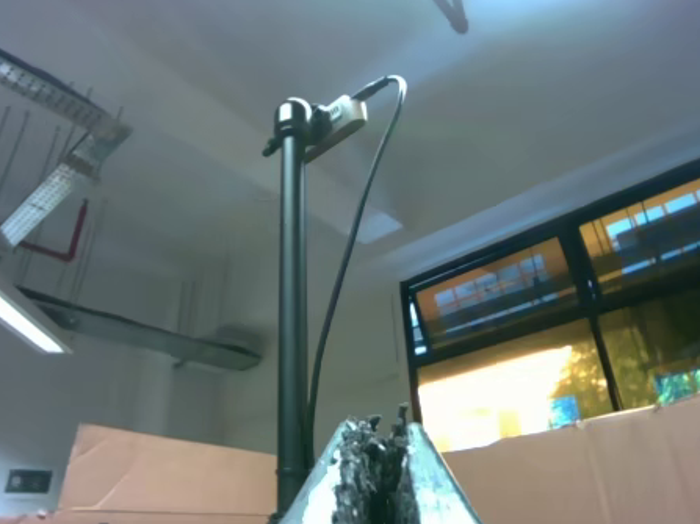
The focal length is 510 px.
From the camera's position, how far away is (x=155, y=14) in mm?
2214

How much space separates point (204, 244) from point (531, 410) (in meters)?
2.623

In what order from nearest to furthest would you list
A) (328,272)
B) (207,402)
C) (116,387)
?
(328,272) → (116,387) → (207,402)

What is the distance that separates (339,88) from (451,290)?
5.419 feet

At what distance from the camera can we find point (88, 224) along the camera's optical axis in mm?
3616

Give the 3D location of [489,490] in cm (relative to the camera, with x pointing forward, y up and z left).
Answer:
(101.7, -46.8, -28.6)

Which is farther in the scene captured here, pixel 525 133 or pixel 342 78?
pixel 525 133

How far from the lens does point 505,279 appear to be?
3300 mm

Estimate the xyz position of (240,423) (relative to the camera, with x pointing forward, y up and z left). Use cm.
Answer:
(425.9, -132.6, 88.9)

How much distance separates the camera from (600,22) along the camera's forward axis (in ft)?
6.998

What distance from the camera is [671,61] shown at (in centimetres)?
223.6

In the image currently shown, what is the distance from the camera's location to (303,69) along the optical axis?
8.061 feet

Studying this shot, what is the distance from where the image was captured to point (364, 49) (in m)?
2.353

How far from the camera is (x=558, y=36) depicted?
2.211 meters

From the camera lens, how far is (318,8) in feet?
7.194

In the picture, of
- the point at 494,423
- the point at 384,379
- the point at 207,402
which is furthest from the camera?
the point at 207,402

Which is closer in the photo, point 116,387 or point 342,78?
point 342,78

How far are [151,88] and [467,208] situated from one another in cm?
185.9

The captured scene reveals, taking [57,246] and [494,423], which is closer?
[494,423]

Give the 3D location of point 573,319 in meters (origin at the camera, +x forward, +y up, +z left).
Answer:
(2.926, -0.346, -1.337)

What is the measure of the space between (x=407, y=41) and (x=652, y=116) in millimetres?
1329

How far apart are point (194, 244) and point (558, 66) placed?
2828 mm

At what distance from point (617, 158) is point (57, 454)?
4.222 metres
